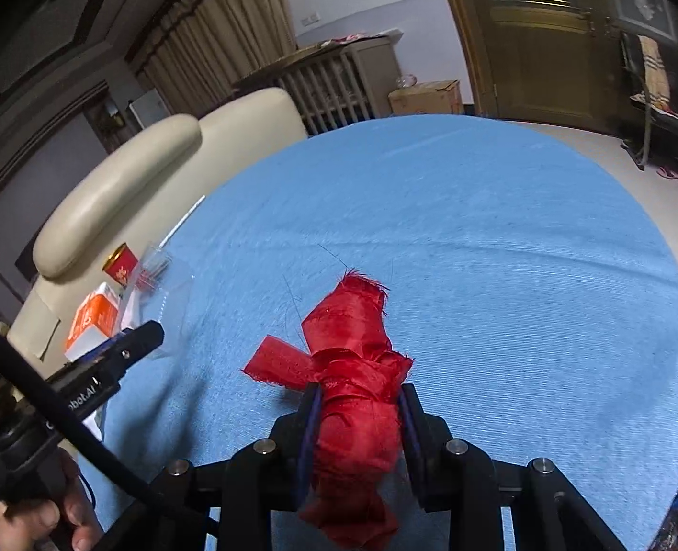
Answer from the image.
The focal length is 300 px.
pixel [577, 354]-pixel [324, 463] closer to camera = pixel [324, 463]
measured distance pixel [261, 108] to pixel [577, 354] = 37.0 inches
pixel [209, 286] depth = 13.9 inches
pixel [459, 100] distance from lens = 74.1 inches
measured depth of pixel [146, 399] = 10.1 inches
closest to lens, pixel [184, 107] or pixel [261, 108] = pixel [261, 108]
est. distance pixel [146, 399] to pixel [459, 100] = 98.8 inches
